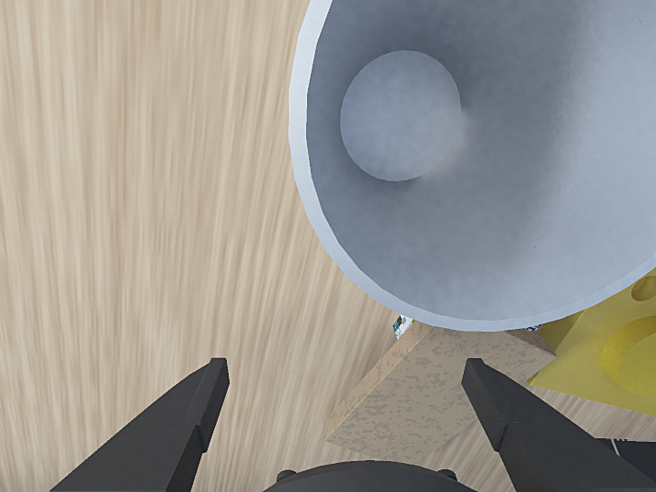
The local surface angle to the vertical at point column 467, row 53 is 8 deg.
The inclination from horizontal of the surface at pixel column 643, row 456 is 55 deg.
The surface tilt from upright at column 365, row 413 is 82 deg.
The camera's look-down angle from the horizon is 68 deg.
